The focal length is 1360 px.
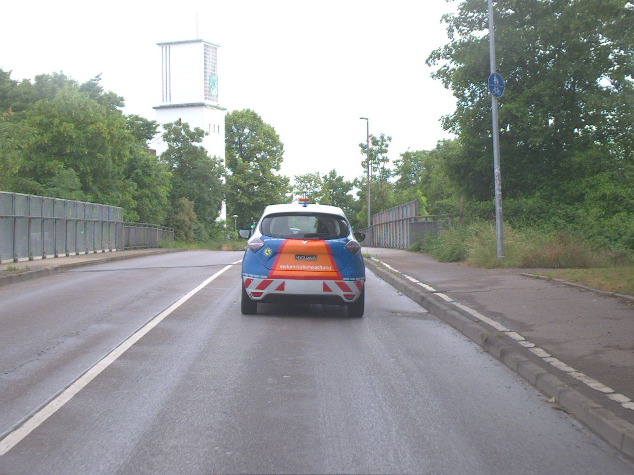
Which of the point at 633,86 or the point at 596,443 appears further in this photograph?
the point at 633,86

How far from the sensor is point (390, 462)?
8.16 metres

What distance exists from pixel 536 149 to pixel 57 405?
3176cm

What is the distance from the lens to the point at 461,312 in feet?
59.4

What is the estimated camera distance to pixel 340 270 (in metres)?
17.7

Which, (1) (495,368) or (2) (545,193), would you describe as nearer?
(1) (495,368)

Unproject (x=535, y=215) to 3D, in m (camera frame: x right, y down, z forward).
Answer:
(6.19, -0.63, 38.62)

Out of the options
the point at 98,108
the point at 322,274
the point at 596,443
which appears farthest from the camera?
the point at 98,108

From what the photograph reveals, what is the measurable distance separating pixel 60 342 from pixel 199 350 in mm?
1637

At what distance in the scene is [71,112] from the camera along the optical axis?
208 feet

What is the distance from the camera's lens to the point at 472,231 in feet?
120

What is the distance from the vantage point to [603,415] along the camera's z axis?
9243mm

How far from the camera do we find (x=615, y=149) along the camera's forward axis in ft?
142

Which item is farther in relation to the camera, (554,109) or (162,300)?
(554,109)

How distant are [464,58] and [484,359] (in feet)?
100

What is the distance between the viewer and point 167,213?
233 feet

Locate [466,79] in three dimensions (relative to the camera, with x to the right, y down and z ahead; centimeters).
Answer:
(453, -476, 4119)

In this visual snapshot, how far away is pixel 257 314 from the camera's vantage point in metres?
17.9

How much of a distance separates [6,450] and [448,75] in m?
36.3

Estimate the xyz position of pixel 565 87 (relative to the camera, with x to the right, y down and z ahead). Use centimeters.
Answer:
(723, -436, 3961)

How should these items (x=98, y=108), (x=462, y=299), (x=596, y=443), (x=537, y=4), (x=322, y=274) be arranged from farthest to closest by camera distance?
(x=98, y=108)
(x=537, y=4)
(x=462, y=299)
(x=322, y=274)
(x=596, y=443)

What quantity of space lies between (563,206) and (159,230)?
1167 inches

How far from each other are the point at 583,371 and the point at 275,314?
682 cm
